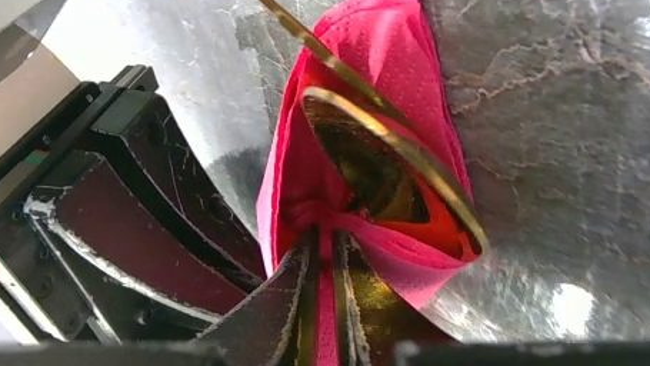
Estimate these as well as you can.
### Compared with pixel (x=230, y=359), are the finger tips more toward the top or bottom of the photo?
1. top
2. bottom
1.

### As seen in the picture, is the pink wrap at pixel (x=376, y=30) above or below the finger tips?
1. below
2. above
2.

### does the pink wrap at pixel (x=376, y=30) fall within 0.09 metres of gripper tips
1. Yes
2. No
1.

